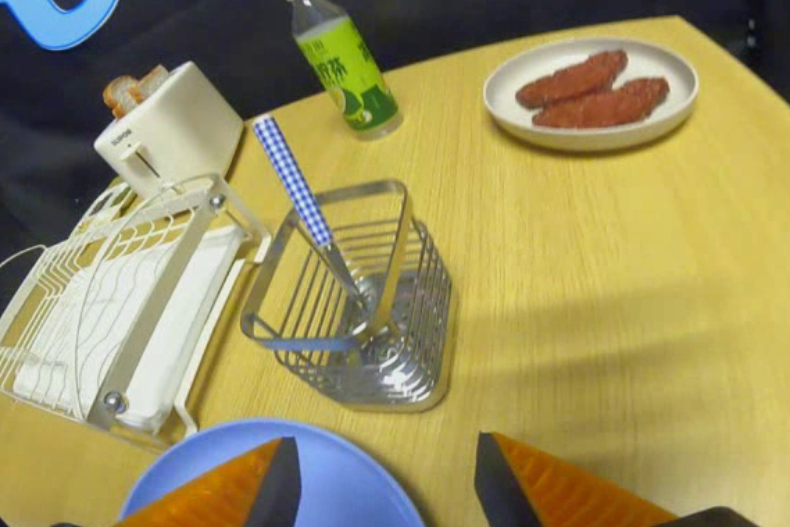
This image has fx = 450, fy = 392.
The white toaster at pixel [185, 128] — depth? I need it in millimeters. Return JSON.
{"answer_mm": 504}
